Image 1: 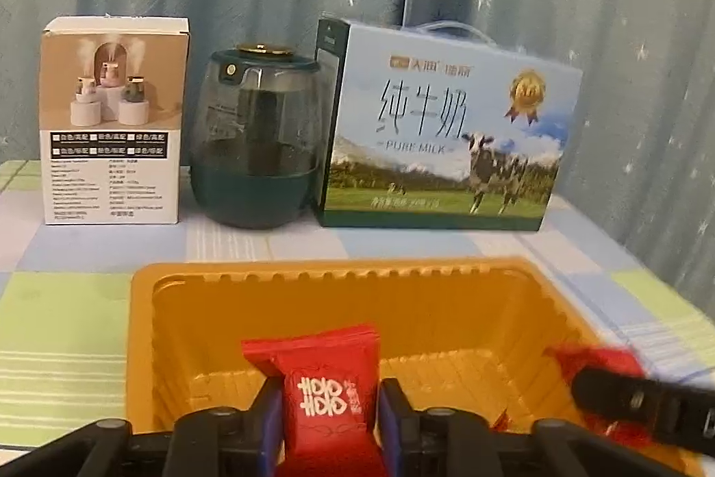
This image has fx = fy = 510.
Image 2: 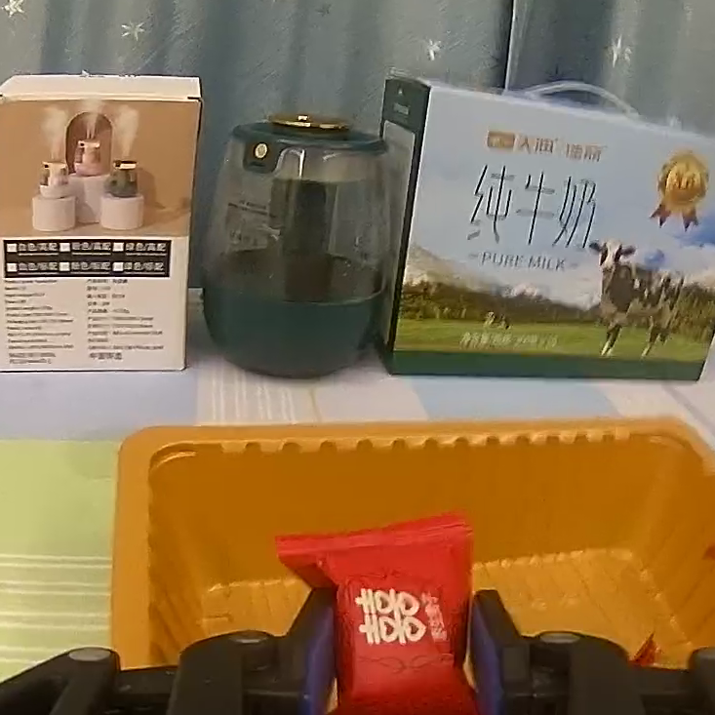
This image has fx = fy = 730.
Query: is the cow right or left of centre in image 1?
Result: right
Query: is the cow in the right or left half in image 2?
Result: right
